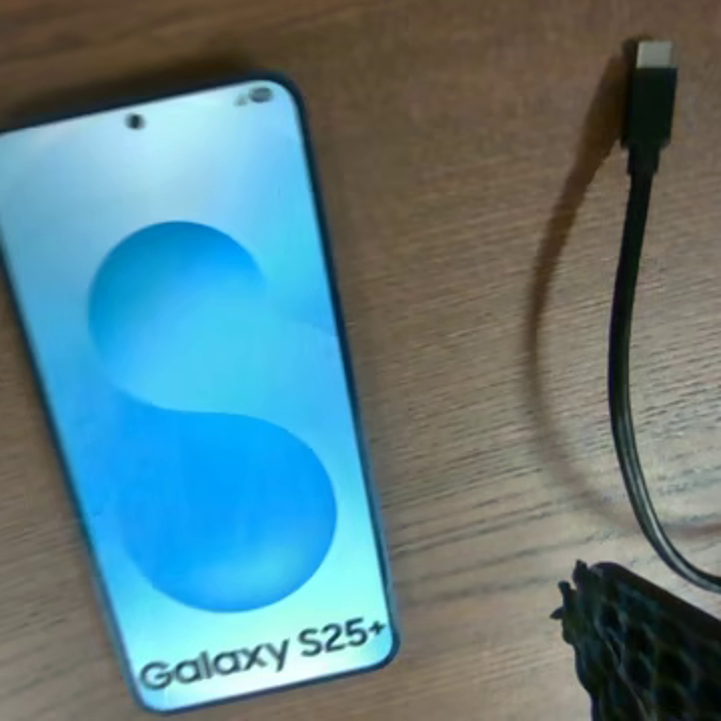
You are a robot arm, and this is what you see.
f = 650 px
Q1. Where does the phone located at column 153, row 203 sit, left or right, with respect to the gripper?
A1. left

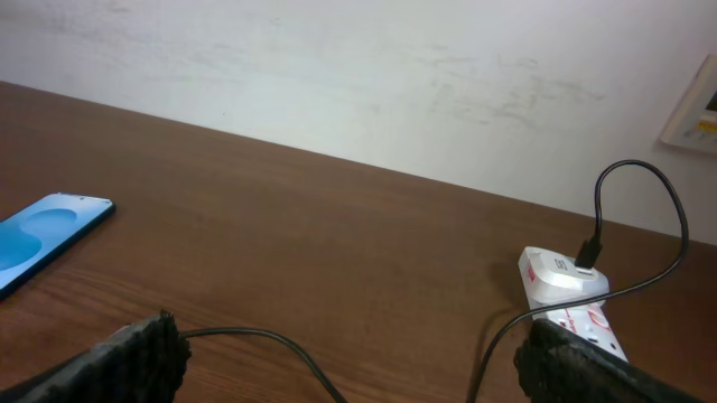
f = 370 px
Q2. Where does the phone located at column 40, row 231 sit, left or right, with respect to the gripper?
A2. left

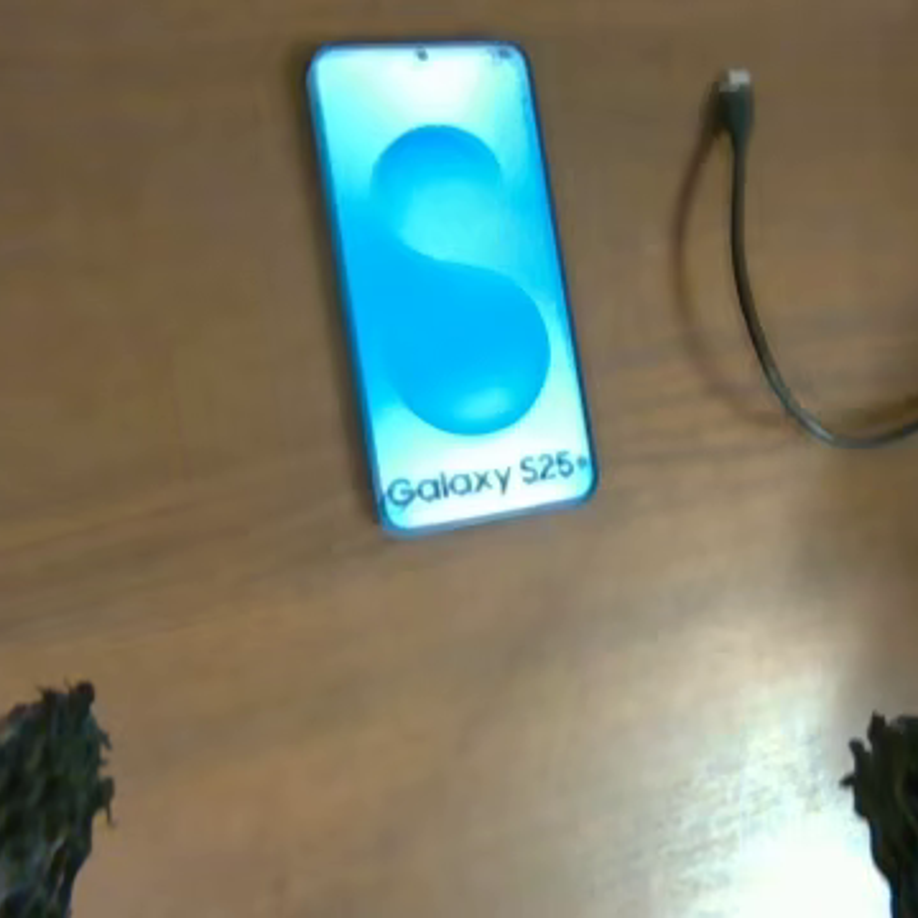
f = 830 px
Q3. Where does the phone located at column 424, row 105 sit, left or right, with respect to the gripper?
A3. left

